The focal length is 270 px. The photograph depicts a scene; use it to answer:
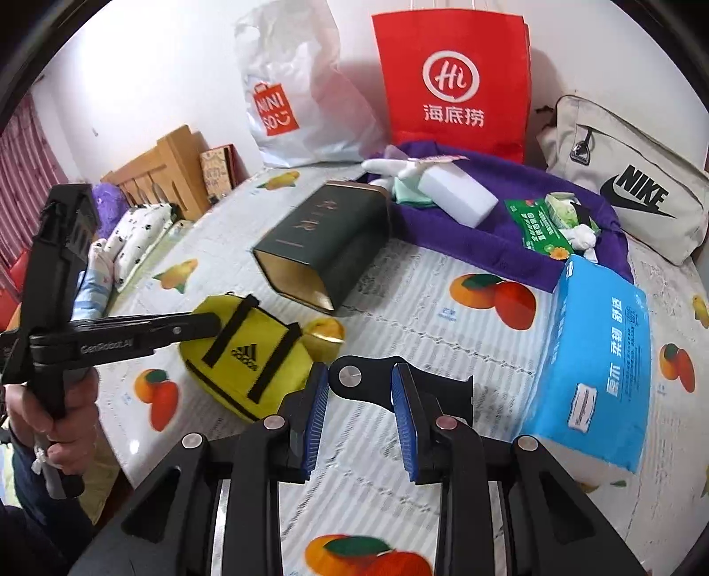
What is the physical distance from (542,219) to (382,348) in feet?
0.790

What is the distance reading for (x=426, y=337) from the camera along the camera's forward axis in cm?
21.2

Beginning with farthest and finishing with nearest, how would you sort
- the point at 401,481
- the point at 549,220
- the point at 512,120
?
the point at 512,120
the point at 549,220
the point at 401,481

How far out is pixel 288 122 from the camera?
36.5 cm

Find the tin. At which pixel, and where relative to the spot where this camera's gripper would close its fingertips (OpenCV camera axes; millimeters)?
(323,244), offset (-30, -80, 76)

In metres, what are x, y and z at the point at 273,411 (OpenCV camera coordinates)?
(-0.061, 0.077, 0.172)

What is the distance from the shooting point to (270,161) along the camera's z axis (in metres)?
0.483

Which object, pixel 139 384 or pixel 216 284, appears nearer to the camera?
pixel 139 384

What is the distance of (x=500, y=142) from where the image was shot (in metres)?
0.319

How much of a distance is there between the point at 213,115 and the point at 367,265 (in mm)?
802

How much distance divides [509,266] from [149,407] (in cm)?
37.9

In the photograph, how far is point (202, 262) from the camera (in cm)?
32.8

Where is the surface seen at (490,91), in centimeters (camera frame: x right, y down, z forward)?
(18.3, -29.5, 26.6)

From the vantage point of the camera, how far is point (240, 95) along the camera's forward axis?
53.9 cm

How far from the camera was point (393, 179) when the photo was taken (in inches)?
12.38

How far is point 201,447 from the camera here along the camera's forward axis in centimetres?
6.0

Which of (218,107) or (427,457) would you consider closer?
(427,457)

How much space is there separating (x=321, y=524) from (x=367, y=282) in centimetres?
20.9

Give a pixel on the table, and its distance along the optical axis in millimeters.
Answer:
[421, 492], 138 millimeters
